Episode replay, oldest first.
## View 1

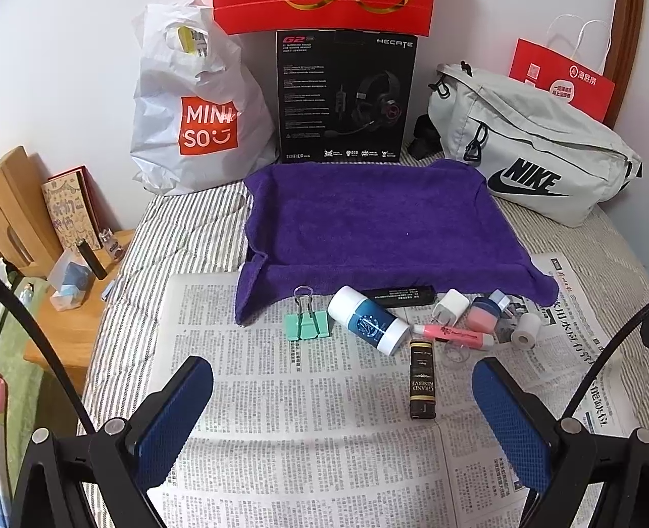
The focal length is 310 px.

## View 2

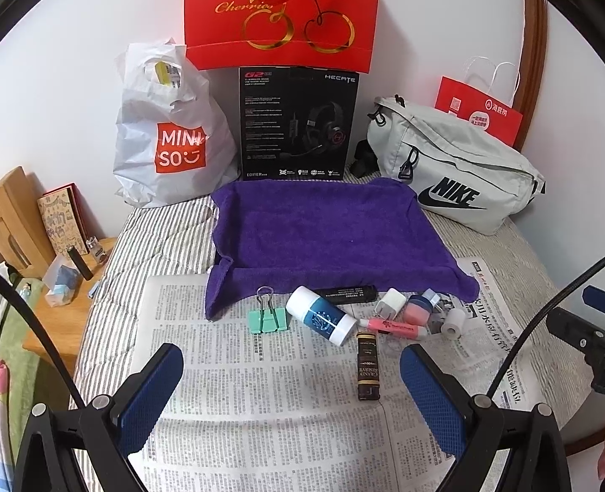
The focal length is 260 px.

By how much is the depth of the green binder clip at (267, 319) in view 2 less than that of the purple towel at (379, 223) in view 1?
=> 0.129 meters
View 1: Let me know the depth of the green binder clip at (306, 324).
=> Around 0.296 meters
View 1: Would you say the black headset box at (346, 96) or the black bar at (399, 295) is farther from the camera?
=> The black headset box
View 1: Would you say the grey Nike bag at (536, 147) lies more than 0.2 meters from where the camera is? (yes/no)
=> Yes
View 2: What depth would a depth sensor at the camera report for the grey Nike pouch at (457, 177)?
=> Around 0.414 meters
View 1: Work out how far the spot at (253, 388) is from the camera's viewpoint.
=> Around 0.261 meters
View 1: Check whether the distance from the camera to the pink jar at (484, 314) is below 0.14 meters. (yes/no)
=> No
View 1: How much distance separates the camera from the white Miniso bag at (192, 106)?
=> Around 0.361 meters
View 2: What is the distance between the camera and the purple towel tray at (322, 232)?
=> Around 0.403 meters
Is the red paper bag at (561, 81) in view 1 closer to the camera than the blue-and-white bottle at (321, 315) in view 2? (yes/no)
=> No
